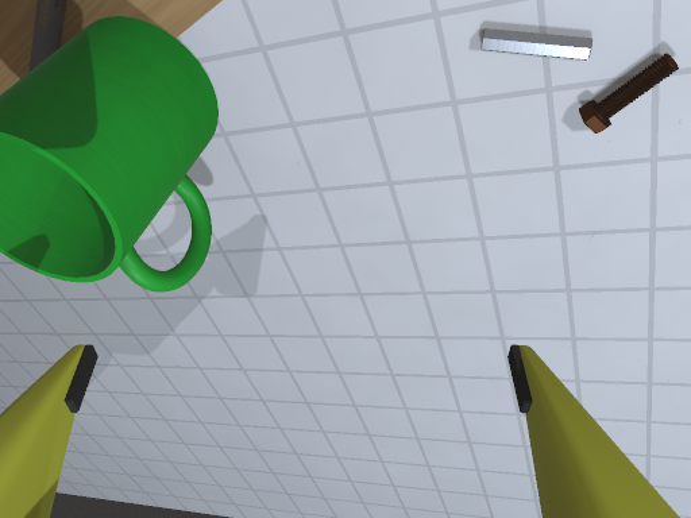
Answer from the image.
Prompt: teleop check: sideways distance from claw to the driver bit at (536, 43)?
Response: right 81 millimetres

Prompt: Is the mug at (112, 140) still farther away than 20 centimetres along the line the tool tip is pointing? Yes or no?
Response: no

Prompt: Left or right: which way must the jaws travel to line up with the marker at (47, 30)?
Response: left

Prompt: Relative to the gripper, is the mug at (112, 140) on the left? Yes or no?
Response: yes

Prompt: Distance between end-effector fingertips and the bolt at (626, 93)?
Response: ~177 millimetres

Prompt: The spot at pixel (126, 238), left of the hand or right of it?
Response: left

